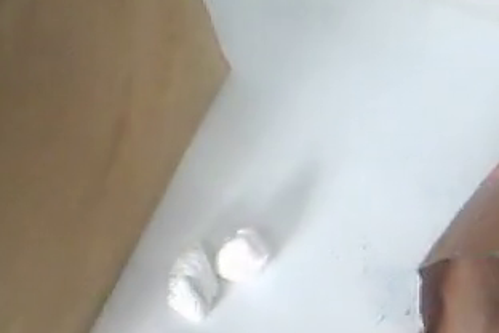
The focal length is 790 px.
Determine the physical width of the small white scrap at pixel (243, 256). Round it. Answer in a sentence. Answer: It measures about 2 cm.
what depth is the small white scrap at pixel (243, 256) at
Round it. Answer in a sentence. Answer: That's 30 cm.
